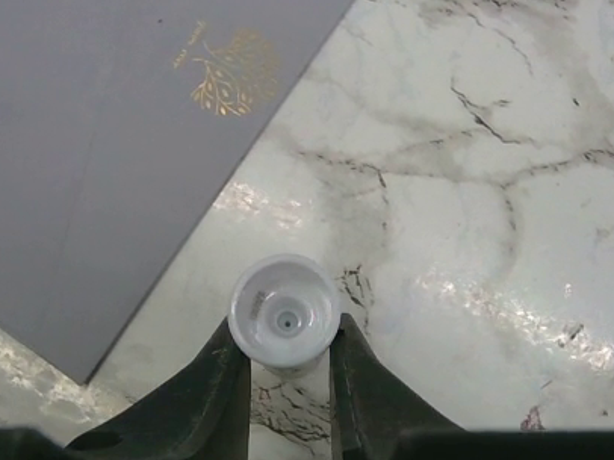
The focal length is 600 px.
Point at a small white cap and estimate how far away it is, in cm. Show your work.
Position in the image: (285, 309)
Endpoints: (260, 361), (310, 260)
Size in the image = √((310 - 260)² + (361 - 260)²) = 113 px
Physical size ≈ 2.0 cm
Distance = focal length · physical size / size in the image = 600 · 2.0 / 113 = 10.6 cm
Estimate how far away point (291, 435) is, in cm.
18.4
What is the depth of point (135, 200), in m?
0.192
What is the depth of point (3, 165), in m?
0.194
